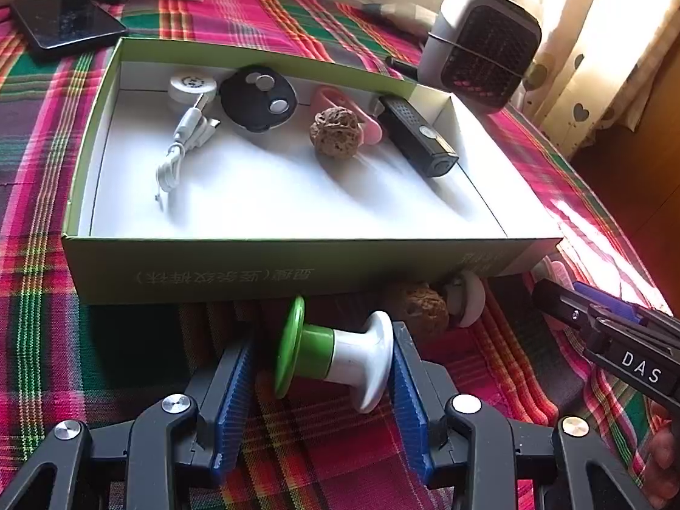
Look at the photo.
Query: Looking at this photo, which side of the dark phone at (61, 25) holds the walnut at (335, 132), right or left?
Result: right
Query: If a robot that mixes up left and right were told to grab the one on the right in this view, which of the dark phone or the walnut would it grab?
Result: the dark phone
